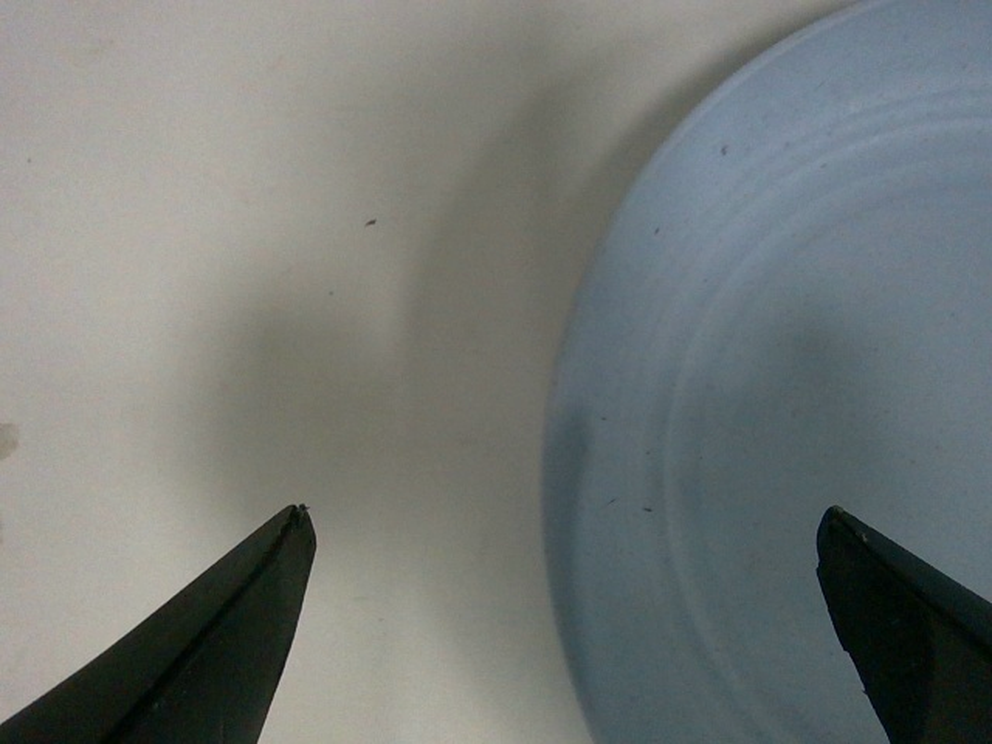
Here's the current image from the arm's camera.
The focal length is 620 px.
Query: Euclidean distance, fingertips → the round matte light blue plate at (777, 388)? Answer in cm.
Result: 7.2 centimetres
